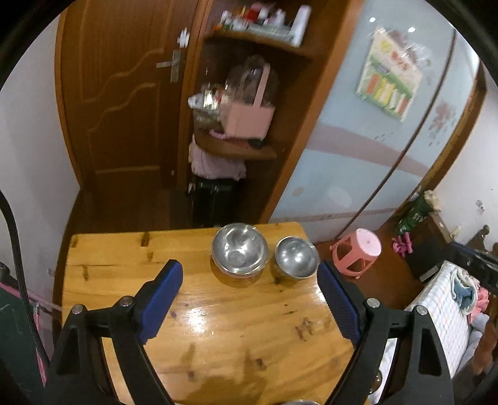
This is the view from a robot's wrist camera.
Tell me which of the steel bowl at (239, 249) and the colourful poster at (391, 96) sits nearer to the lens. steel bowl
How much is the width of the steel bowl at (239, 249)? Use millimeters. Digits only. 120
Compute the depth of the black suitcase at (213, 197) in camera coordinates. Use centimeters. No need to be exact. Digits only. 102
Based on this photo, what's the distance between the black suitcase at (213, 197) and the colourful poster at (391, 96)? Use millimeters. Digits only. 1005
